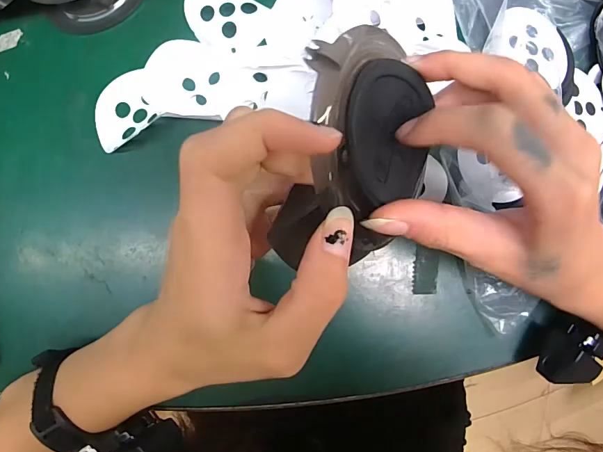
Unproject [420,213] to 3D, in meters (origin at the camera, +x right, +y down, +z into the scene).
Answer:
(0.045, -0.004, 0.157)

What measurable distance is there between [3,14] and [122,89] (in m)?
0.135

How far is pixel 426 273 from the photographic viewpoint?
263 millimetres

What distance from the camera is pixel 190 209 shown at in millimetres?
123

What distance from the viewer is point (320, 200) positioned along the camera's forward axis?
0.481 feet

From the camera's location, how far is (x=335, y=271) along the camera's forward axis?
0.145m

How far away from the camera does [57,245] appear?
24.5cm

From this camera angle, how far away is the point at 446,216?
0.158m

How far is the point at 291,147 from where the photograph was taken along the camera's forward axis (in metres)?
0.118

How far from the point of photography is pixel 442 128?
14.4 centimetres

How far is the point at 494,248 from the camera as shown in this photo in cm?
16.3

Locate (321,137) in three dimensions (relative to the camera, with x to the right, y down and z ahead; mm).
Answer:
(6, -25, 120)

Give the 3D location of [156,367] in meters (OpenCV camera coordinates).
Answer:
(-0.059, 0.062, 0.168)
